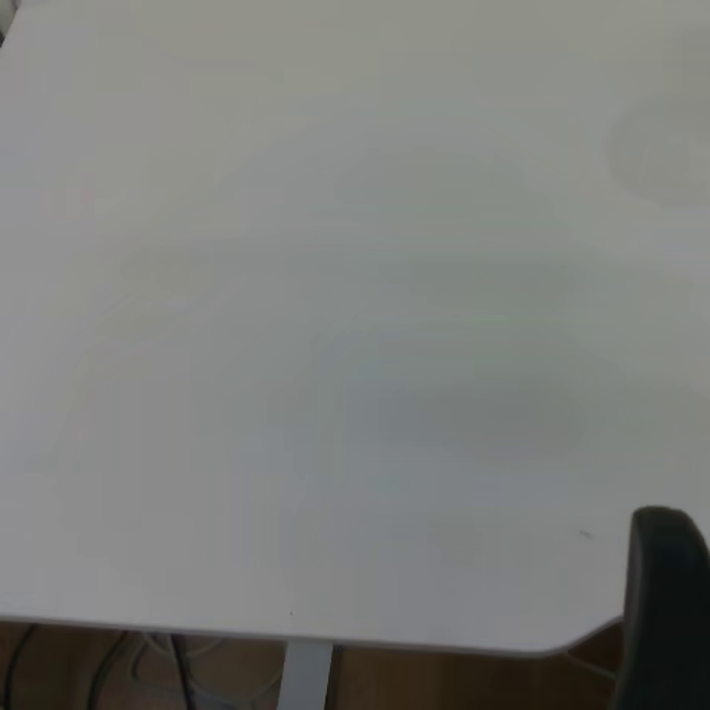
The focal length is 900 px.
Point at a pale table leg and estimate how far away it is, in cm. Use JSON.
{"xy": [306, 664], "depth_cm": 120.4}
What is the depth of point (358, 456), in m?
0.483
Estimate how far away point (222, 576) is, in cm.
45.6
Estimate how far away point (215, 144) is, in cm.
57.7
